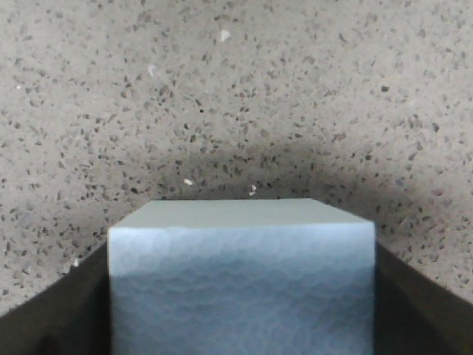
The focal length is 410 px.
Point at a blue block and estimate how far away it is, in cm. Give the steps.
Location: (239, 292)
Endpoints: (111, 293), (373, 293)
Size in pixels = 373 - 111 = 262 px
Real size ≈ 5.8 cm
Depth = focal length * real size / size in pixels = 410 * 5.8 / 262 = 9.1 cm
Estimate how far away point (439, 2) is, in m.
0.158
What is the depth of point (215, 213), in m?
0.114
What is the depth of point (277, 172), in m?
0.153
